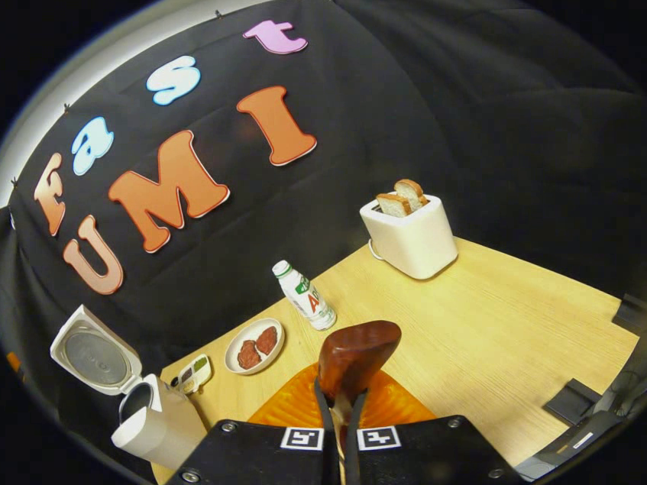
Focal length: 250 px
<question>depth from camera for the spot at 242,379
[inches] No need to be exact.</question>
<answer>19 in.</answer>
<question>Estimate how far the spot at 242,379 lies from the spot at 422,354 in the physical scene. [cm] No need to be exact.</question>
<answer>43 cm.</answer>
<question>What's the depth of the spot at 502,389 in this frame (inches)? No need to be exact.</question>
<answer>7 in.</answer>
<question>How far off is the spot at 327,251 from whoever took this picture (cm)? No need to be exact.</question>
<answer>82 cm.</answer>
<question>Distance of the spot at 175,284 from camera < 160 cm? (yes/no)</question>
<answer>Yes.</answer>
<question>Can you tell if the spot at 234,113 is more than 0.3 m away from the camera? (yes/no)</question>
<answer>Yes.</answer>
